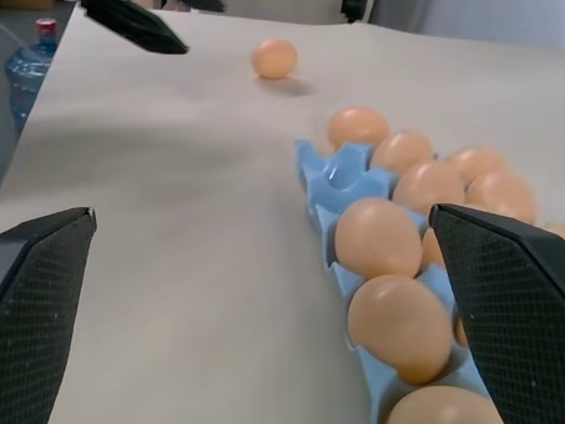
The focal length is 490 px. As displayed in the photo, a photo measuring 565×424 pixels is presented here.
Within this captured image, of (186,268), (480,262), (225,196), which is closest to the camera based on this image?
(480,262)

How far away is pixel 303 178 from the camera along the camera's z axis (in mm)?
336

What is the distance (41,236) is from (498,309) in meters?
0.07

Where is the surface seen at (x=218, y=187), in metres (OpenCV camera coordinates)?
(-0.044, -0.017, 0.337)

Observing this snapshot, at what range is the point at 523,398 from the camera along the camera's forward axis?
0.08 meters

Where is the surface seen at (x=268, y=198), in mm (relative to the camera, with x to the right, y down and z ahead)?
(-10, -9, 336)

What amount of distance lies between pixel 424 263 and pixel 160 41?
0.24 m

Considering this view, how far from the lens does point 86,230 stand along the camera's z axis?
9.8 centimetres

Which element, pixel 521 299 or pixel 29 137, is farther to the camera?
pixel 29 137

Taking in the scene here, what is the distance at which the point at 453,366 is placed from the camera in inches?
8.22

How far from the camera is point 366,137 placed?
0.39 metres

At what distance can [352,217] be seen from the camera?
0.25 metres

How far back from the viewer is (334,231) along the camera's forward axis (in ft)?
0.86

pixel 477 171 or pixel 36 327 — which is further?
pixel 477 171

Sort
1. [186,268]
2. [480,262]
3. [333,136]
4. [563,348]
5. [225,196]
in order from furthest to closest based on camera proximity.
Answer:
[333,136], [225,196], [186,268], [480,262], [563,348]

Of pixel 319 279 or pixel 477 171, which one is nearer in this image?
pixel 319 279

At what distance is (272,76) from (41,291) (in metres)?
0.48

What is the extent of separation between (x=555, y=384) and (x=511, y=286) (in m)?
0.01

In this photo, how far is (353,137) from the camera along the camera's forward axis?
39.0cm

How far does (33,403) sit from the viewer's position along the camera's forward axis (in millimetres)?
70

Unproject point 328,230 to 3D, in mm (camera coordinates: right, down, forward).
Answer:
(24, 9, 262)

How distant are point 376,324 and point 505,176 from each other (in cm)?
16.4
